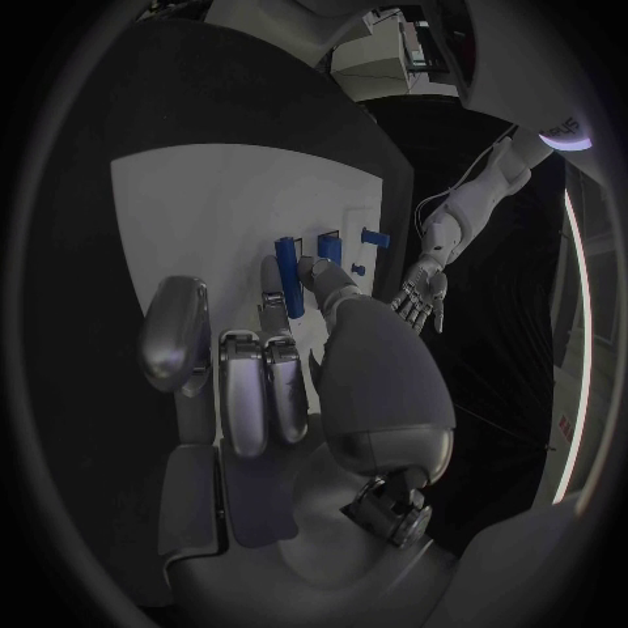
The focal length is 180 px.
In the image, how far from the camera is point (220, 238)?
117 millimetres

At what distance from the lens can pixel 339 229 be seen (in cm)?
22.8

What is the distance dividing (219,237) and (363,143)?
0.264 metres

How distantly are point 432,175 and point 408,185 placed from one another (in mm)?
768

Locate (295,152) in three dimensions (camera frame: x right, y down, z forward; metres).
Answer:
(-0.014, -0.127, 0.145)

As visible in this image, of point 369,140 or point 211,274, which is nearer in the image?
point 211,274

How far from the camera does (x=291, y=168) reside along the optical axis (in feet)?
0.482

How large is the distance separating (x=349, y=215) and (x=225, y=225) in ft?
0.610

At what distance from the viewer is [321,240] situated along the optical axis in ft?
0.590

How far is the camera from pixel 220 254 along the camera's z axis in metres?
0.120

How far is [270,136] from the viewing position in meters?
0.121

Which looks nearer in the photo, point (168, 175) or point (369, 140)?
point (168, 175)

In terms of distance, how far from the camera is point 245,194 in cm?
12.2

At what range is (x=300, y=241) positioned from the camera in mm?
170

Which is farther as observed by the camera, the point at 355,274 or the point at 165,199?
the point at 355,274

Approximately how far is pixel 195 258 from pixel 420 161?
1.471 m

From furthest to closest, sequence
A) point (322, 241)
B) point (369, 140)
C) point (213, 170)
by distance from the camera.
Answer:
point (369, 140), point (322, 241), point (213, 170)

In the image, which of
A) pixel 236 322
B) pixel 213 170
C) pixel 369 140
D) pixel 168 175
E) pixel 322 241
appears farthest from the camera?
pixel 369 140

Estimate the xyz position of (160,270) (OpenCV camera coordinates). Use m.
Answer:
(-0.097, -0.023, 0.088)

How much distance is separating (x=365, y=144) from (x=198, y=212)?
0.920ft

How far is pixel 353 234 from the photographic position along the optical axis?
0.860ft

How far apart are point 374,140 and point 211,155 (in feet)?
1.005

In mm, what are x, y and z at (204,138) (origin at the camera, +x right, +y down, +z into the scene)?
(-72, -96, 84)
